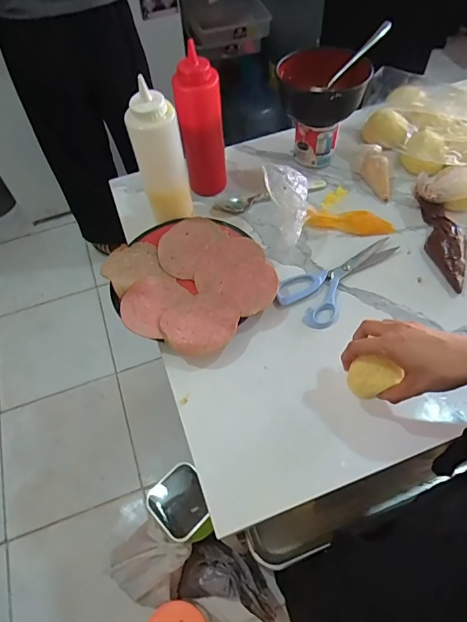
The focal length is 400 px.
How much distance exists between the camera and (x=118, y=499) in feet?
4.085

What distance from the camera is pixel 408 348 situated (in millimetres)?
385

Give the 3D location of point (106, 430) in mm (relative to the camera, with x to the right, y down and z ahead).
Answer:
(-421, 397, 1342)

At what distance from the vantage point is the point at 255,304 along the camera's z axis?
0.537 metres

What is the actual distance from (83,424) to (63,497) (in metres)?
0.223

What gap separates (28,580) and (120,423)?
0.480 m

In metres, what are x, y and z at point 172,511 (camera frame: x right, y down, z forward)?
(-0.140, 0.466, 0.937)

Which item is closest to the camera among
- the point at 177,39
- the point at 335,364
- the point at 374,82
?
the point at 335,364

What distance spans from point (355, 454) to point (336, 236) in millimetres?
326

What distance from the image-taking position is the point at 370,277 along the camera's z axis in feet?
1.898

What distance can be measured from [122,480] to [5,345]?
70.1cm

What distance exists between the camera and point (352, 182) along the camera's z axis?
688mm

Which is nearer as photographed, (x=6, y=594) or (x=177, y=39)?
(x=6, y=594)

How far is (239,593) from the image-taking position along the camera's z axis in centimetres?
102.8

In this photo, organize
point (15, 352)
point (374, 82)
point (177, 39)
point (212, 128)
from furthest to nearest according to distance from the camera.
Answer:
point (15, 352) → point (177, 39) → point (374, 82) → point (212, 128)

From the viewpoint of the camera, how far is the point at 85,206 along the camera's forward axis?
1379 millimetres

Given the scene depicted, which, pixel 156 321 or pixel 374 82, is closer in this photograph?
pixel 156 321

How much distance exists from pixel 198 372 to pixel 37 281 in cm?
132.7

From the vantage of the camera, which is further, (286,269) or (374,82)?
(374,82)

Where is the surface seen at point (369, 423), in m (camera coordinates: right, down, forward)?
(0.160, 0.132, 0.475)

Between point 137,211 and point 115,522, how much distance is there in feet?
3.222

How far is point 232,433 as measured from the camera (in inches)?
19.06

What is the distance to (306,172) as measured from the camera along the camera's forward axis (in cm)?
69.9
